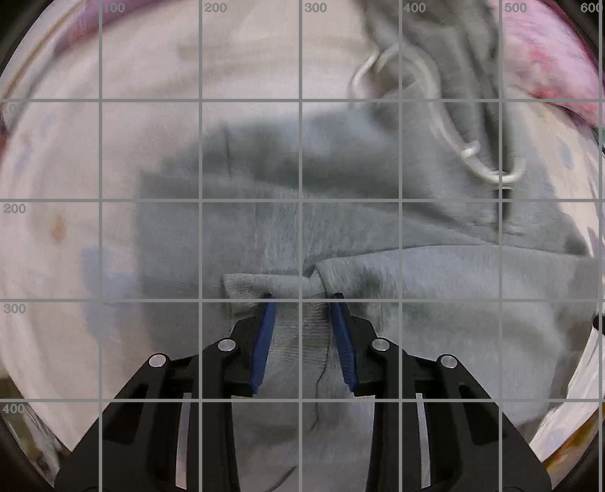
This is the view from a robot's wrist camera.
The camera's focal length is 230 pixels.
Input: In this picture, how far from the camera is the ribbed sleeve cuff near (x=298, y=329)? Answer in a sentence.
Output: It's about 0.124 meters away.
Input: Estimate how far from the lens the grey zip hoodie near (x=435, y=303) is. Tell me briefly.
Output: 0.124 meters from the camera.
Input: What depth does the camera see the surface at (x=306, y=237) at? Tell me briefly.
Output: Estimated at 0.133 meters.
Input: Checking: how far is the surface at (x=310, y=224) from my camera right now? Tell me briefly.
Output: 0.133 meters.
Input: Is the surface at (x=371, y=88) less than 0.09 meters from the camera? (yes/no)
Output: No
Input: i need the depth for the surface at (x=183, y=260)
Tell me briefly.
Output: 0.131 meters or so.
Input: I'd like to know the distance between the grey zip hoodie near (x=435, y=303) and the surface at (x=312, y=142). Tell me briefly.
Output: approx 0.128 meters
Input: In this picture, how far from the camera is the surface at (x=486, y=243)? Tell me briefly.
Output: 0.131 meters, roughly.
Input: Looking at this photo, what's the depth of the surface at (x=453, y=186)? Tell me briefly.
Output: Estimated at 0.129 meters.
